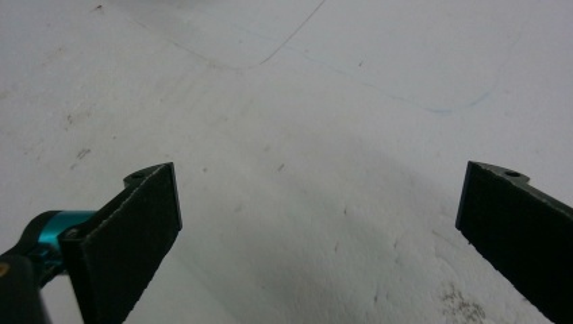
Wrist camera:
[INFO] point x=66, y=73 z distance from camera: 21.7 cm.
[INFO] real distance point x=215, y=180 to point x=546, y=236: 14.1 cm.
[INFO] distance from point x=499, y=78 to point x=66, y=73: 29.6 cm.
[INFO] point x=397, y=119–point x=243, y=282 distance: 12.3 cm.
